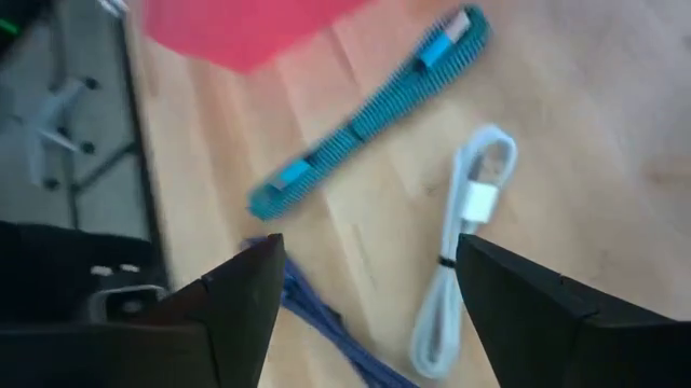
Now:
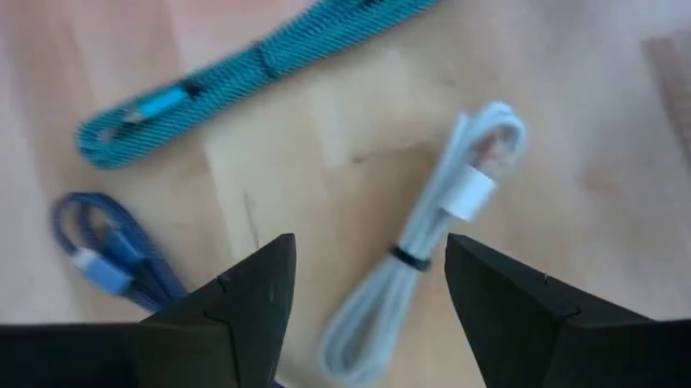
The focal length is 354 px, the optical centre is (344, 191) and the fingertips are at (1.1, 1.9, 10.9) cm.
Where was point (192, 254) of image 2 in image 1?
[324, 279]
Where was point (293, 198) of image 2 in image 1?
[388, 228]
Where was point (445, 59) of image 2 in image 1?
[493, 99]
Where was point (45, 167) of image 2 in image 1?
[231, 224]
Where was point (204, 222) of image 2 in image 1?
[329, 253]
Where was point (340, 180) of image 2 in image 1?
[418, 207]
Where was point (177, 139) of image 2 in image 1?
[306, 195]
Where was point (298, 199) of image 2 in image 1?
[392, 228]
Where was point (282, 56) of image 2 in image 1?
[367, 125]
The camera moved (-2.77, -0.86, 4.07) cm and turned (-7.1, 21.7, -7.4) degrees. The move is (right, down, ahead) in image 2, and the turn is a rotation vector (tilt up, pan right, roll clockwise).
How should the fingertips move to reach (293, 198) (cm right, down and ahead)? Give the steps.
Same point in image 1: (388, 228)
Lens distortion: small
Corrected for the turn = (388, 228) rotated by (7.1, -21.7, 7.4) degrees = (250, 181)
Disparity in x = 250 − 293 = -43 px
Pixels from centre = 250 − 344 = -94 px
Depth = (focal length × move right − pixels from centre × move ahead) ÷ disparity = (354 × (-2.77) − (-94) × 4.07) ÷ (-43) = (-980.58 − (-382.58)) ÷ (-43) = -598 ÷ (-43) = 13.9 cm
Right of the camera = (x − centre x) × depth ÷ focal length = (293 − 344) × 13.9 ÷ 354 = -2.0 cm
Down from the camera = (y − centre y) × depth ÷ focal length = (198 − 191) × 13.9 ÷ 354 = 0.3 cm
Offset = (right, down, depth) − fingertips = (-2.0, 0.3, 13.9) − (1.1, 1.9, 10.9) = (-3.1, -1.6, 3.0) cm
Would closing now pinch that exact spot? no
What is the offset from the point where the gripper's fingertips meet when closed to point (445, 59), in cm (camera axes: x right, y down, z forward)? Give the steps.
Same point in image 1: (493, 99)
Lens distortion: small
Corrected for the turn = (493, 99) rotated by (7.1, -21.7, 7.4) degrees = (366, 71)
Disparity in x = 366 − 445 = -79 px
Pixels from centre = 366 − 344 = 22 px
Depth = (focal length × move right − pixels from centre × move ahead) ÷ disparity = (354 × (-2.77) − 22 × 4.07) ÷ (-79) = (-980.58 − 89.54) ÷ (-79) = -1070.12 ÷ (-79) = 13.5 cm
Right of the camera = (x − centre x) × depth ÷ focal length = (445 − 344) × 13.5 ÷ 354 = 3.9 cm
Down from the camera = (y − centre y) × depth ÷ focal length = (59 − 191) × 13.5 ÷ 354 = -5.0 cm
Offset = (right, down, depth) − fingertips = (3.9, -5.0, 13.5) − (1.1, 1.9, 10.9) = (2.8, -6.9, 2.6) cm
Would closing now pinch that exact spot? no
